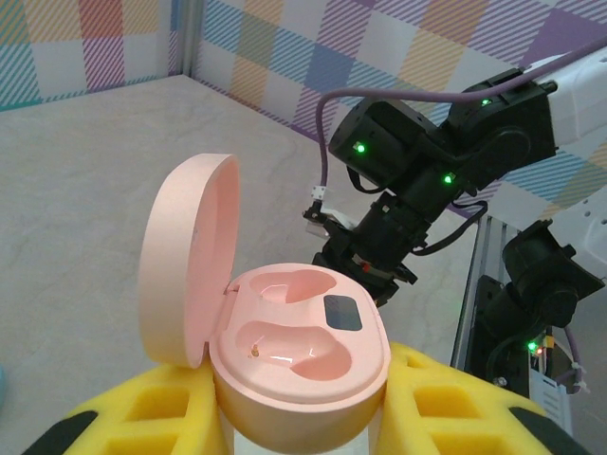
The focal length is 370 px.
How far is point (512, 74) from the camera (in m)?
0.301
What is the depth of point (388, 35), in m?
0.667
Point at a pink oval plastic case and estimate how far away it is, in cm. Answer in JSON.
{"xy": [294, 334], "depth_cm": 8.2}
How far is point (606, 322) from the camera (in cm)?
55.9
